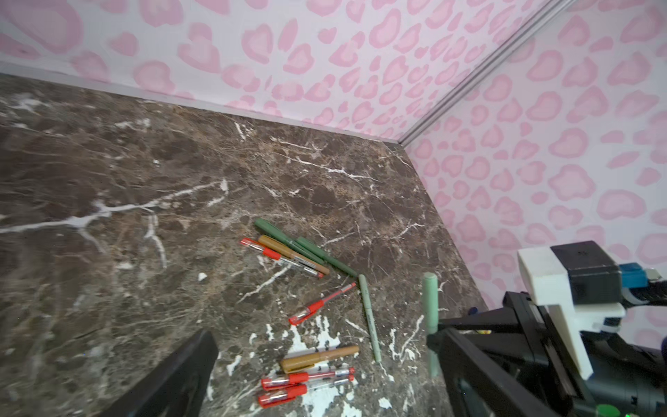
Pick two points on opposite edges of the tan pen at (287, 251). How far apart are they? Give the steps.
True span ~ 13.5 cm
Edges: (259, 237), (329, 272)
Apparent span = sqrt((329 - 259)**2 + (272 - 237)**2) = 78 px
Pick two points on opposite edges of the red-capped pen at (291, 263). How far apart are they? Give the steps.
True span ~ 14.8 cm
Edges: (241, 240), (320, 277)
Apparent span = sqrt((320 - 241)**2 + (277 - 240)**2) = 87 px
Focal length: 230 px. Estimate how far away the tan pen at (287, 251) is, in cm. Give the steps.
Distance = focal length * true span / apparent span = 230 * 13.5 / 78 = 39.8 cm
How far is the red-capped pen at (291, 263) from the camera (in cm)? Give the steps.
Distance = focal length * true span / apparent span = 230 * 14.8 / 87 = 39.1 cm
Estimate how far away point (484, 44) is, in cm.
63.3
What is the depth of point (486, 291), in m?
0.761
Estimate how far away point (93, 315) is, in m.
0.239
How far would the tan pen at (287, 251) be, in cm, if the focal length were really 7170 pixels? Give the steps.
Distance = focal length * true span / apparent span = 7170 * 13.5 / 78 = 1241.0 cm
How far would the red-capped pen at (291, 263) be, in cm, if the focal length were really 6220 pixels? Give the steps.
Distance = focal length * true span / apparent span = 6220 * 14.8 / 87 = 1058.1 cm
